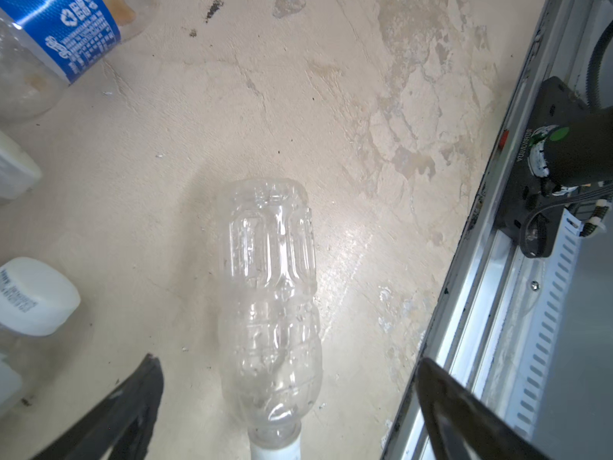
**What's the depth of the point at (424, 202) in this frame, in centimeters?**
Approximately 24.8 cm.

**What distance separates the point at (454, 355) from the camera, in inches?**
Approximately 9.7 in.

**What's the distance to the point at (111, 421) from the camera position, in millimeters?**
Approximately 66 mm.

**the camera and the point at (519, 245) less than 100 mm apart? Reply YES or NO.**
NO.

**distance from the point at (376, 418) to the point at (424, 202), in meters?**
Approximately 0.179 m.

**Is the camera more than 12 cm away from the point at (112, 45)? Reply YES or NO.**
YES.

